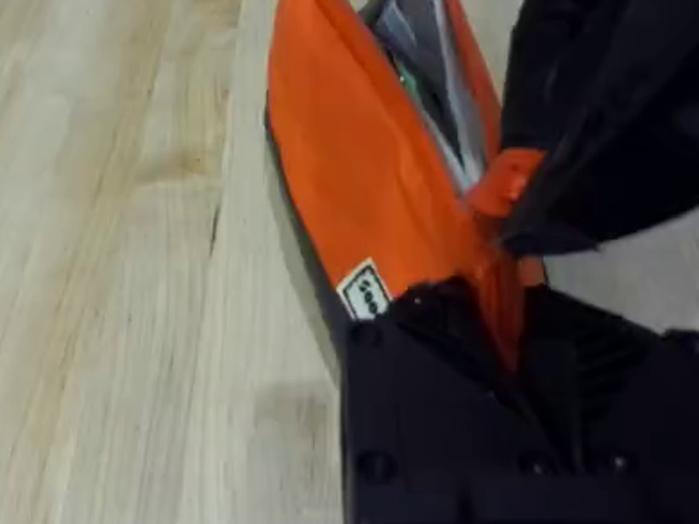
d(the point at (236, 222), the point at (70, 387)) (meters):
0.105
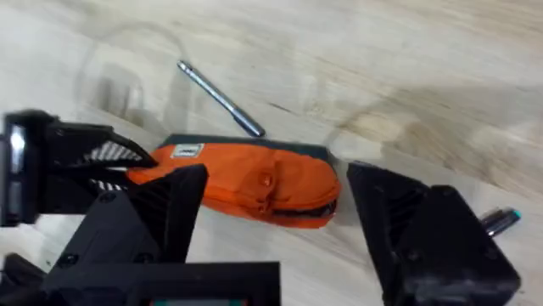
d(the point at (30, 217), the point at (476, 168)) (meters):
0.418
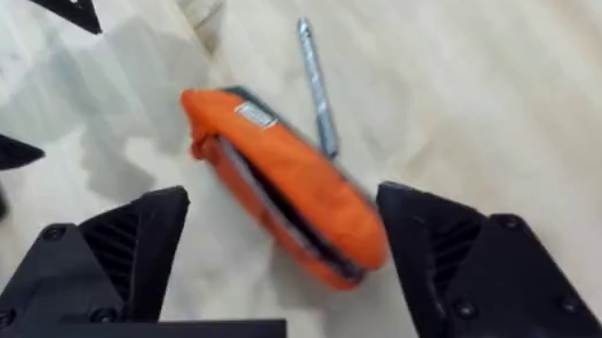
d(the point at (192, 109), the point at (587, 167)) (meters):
0.349
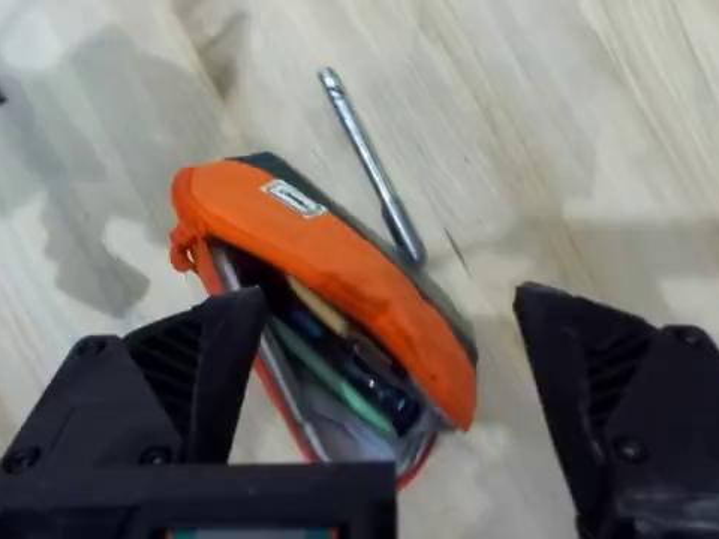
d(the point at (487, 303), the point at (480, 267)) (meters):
0.024
